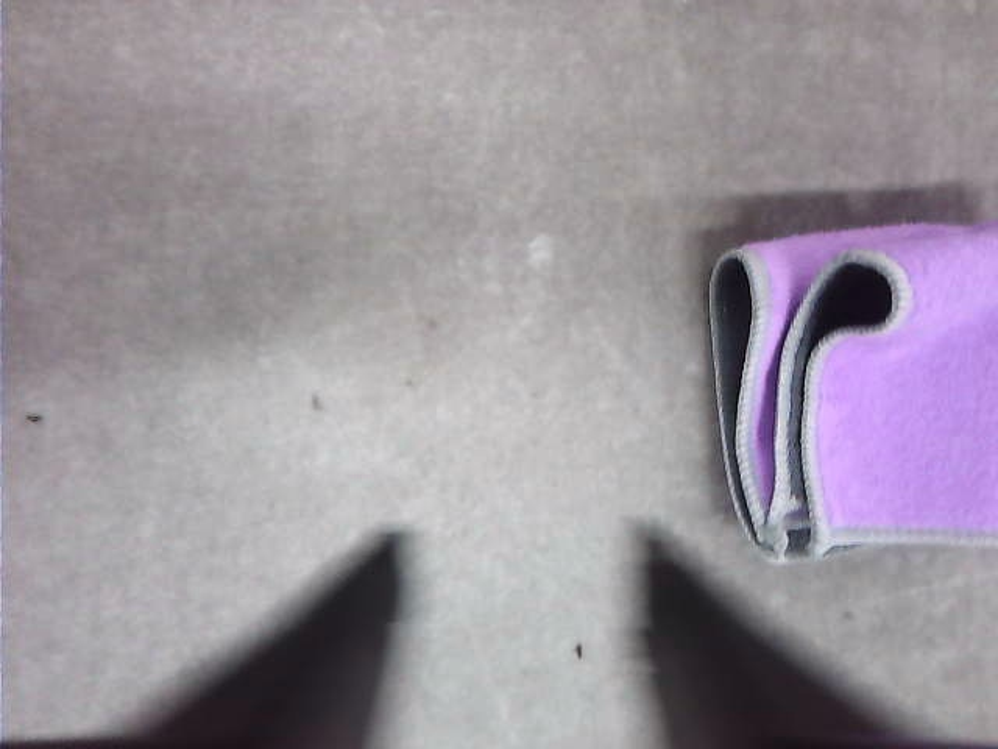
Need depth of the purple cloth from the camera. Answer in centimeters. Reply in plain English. 25.9 cm from the camera.
